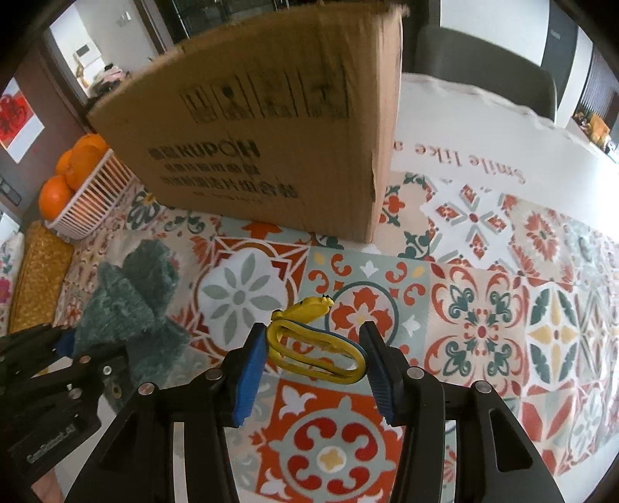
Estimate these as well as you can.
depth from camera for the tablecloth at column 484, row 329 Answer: 0.137 metres
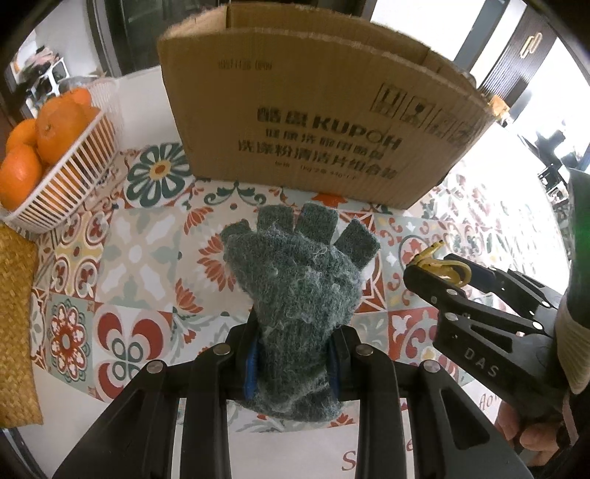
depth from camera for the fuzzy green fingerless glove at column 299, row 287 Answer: 0.090 metres
